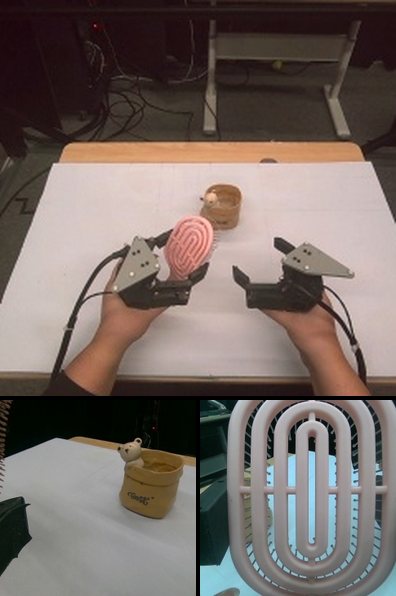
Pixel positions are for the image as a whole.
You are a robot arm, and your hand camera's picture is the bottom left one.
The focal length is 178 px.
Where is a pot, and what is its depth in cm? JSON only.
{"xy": [151, 483], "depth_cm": 22.5}
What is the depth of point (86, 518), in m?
0.268
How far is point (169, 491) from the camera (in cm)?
23.2
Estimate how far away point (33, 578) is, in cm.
19.4
